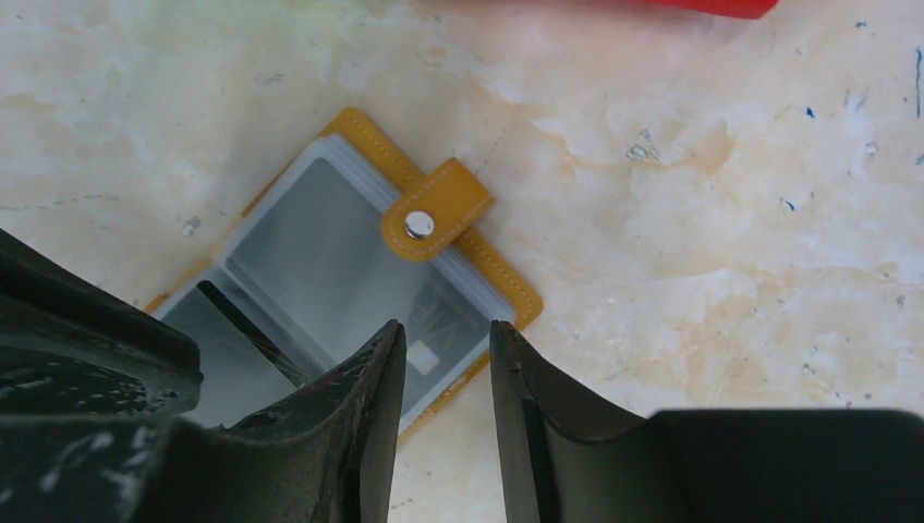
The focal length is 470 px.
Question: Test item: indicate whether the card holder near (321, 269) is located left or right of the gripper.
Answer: left

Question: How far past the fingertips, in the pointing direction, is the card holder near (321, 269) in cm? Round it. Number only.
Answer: 3

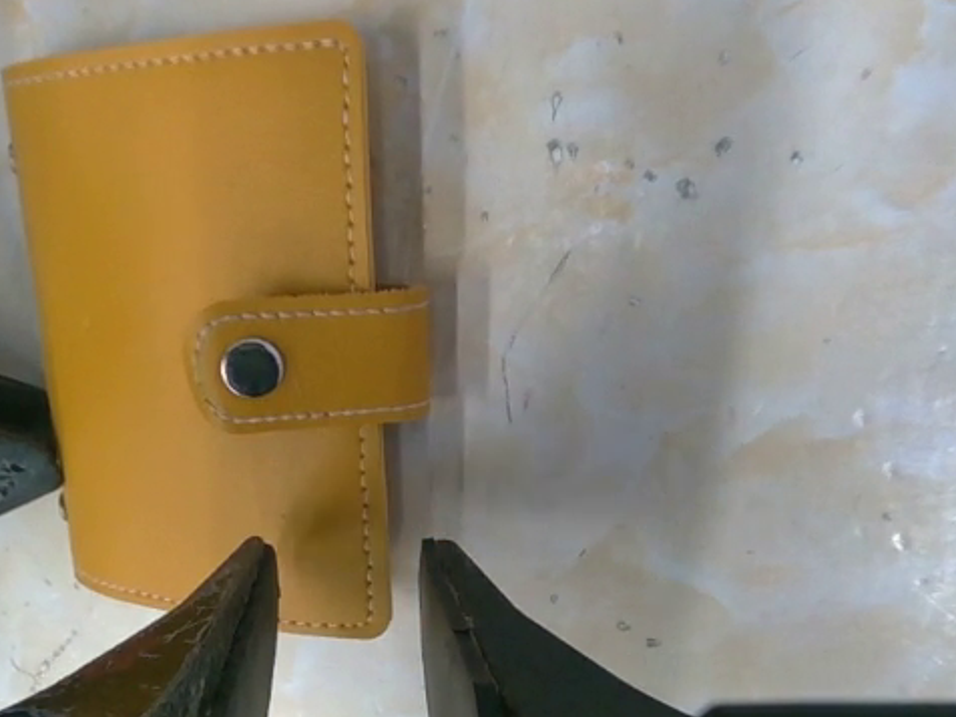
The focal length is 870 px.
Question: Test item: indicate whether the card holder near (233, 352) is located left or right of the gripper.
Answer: left

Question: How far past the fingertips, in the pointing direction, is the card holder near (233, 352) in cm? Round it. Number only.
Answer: 2

